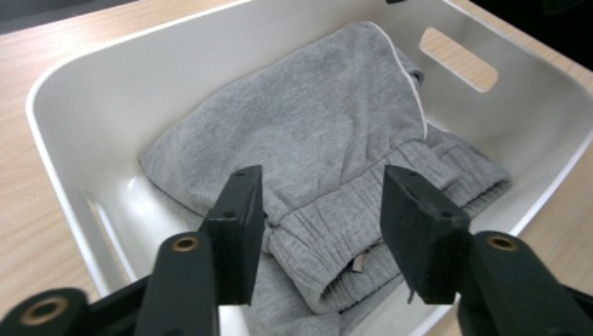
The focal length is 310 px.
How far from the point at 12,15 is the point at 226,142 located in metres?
1.75

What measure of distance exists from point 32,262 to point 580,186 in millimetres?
430

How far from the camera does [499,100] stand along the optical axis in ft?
0.77

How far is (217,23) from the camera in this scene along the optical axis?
20.3 cm

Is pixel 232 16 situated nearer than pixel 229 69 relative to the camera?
Yes

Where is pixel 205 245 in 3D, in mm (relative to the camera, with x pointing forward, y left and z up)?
(68, 20, -17)

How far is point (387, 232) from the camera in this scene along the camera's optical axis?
0.10 metres

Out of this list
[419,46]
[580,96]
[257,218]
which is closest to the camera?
[257,218]

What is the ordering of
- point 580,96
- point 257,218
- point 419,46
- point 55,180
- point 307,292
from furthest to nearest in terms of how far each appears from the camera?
point 419,46 → point 580,96 → point 307,292 → point 55,180 → point 257,218

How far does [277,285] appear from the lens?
17.6cm

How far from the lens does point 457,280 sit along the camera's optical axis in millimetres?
74

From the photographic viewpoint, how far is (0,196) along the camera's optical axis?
0.21 metres

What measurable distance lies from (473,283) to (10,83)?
14.45 inches

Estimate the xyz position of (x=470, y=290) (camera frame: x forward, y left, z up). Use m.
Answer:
(0.068, -0.038, -0.027)

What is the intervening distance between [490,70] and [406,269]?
1.206ft

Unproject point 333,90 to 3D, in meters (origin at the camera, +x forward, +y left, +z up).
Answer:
(0.243, -0.029, 0.061)

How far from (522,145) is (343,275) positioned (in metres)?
0.17

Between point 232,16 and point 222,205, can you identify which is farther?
point 232,16

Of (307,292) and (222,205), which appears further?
(307,292)

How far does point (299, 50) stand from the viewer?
258mm

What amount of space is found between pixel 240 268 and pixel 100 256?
0.244ft

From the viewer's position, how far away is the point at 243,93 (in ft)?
0.78

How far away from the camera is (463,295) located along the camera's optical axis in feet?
0.23
